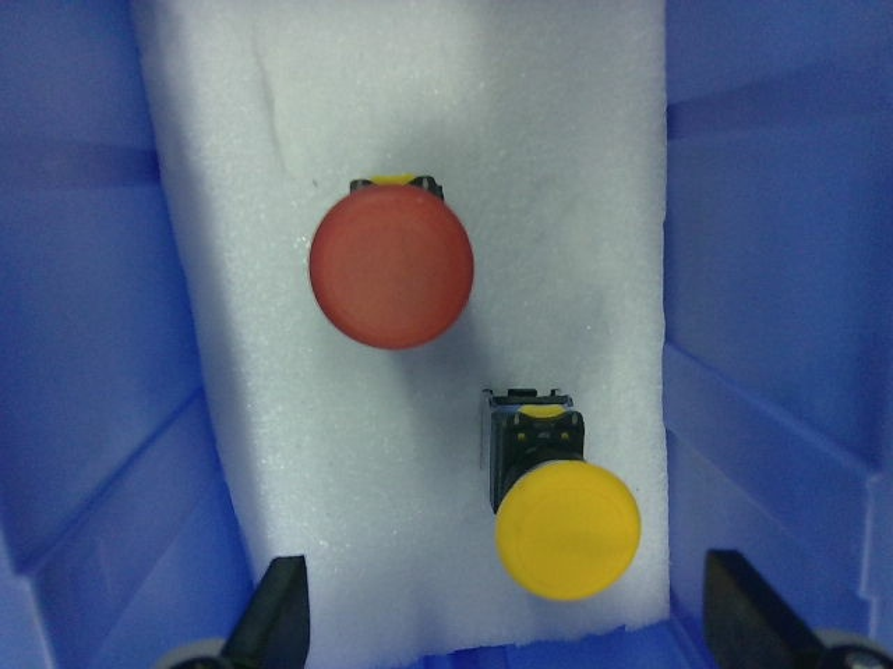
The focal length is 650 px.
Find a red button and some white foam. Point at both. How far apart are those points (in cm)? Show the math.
Red button: pixel (392, 261), depth ~ 14.6 cm
White foam: pixel (525, 103), depth ~ 21.5 cm
Difference across the image ~ 7.1 cm
Depth difference = 21.5 - 14.6 = 6.9 cm
Total distance = sqrt(difference across the image**2 + depth difference**2) = sqrt(7.1**2 + 6.9**2) = 9.9 cm
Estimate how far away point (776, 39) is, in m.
0.152
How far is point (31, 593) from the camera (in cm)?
13.1
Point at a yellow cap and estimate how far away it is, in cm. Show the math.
Location: (568, 526)
Edge pixels: (496, 531), (639, 531)
Apparent size = 639 - 496 = 143 px
Real size ~ 3.7 cm
Distance = focal length * real size / apparent size = 650 * 3.7 / 143 = 16.8 cm
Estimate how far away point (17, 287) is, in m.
0.139
